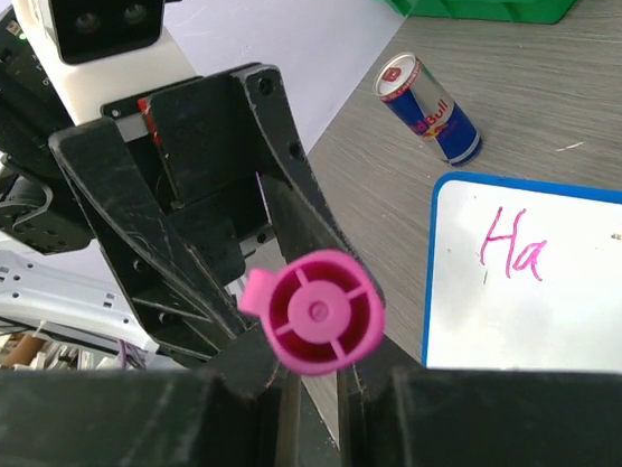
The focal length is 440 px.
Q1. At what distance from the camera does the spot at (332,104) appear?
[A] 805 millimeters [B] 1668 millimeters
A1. A

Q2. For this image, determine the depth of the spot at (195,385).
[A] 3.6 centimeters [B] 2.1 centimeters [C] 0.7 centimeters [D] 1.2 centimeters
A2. A

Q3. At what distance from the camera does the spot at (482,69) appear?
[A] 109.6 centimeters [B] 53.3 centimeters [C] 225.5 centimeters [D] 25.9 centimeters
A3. B

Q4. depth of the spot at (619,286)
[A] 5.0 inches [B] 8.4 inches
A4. B

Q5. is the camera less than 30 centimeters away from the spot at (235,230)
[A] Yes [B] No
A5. A

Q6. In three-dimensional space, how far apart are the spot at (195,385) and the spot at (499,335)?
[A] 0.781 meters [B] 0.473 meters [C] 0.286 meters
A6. C

